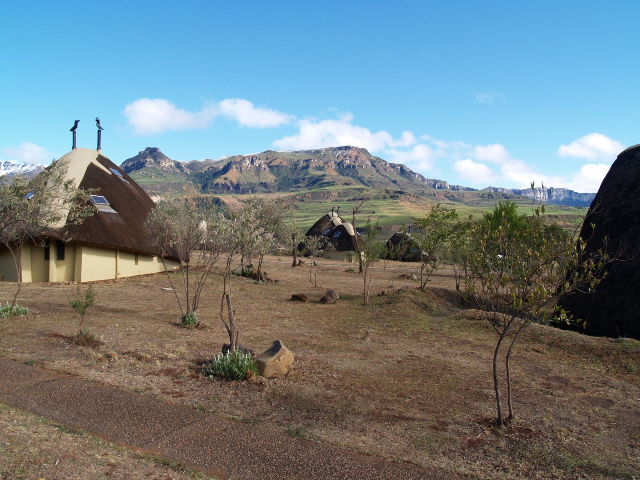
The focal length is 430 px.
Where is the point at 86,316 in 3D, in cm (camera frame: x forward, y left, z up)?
(1381, 755, -248)

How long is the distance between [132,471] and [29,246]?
20.6 metres

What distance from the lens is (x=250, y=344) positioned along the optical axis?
11.7 metres

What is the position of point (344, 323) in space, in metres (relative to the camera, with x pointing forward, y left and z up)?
(15.77, -0.91, -3.10)

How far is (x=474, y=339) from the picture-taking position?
13852 mm

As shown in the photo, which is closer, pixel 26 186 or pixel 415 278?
pixel 26 186

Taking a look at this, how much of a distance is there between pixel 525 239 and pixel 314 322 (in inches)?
392

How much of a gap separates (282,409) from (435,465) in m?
2.74

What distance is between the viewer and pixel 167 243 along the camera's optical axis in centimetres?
1614

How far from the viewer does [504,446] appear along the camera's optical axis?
6.08m

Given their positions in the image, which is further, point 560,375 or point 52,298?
point 52,298

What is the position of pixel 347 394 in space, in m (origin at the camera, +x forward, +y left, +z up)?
(8.11, -0.53, -2.93)

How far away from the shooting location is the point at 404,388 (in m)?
8.62

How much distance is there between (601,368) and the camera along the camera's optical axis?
415 inches

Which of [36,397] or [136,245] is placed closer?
[36,397]

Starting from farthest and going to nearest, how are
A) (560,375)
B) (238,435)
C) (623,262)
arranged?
1. (623,262)
2. (560,375)
3. (238,435)

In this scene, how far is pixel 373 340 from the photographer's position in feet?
43.8

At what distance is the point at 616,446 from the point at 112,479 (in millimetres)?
6740

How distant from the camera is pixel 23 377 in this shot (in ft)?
26.0

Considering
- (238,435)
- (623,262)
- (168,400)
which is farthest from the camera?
(623,262)

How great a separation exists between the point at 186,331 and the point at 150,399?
5.58 metres

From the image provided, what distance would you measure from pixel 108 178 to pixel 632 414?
2726 cm

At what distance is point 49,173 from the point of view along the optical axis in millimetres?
12773
